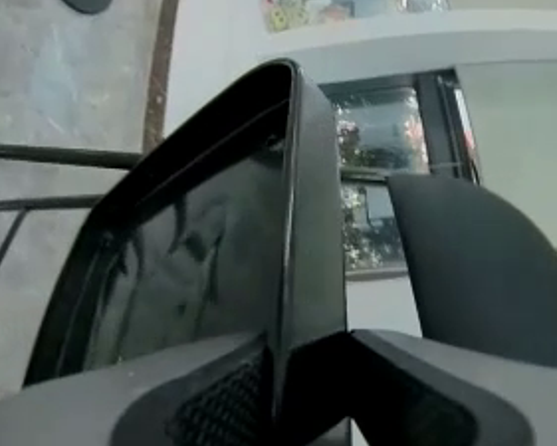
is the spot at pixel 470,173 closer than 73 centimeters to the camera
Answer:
No.
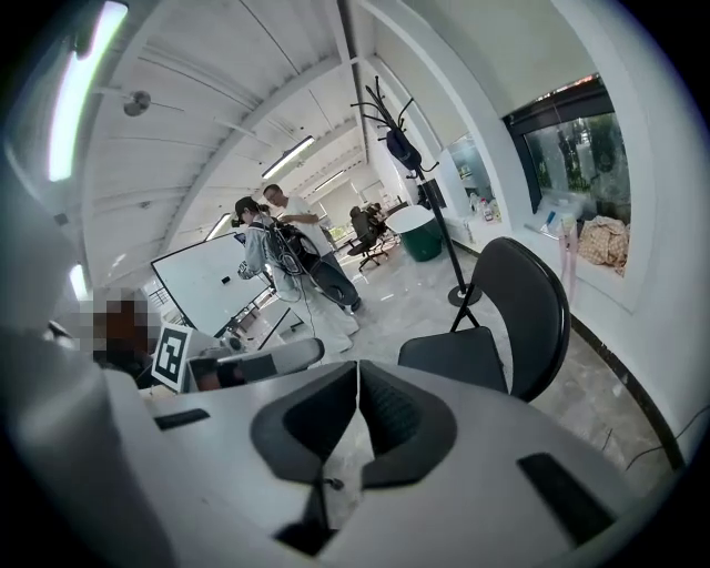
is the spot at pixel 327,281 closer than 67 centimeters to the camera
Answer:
No.
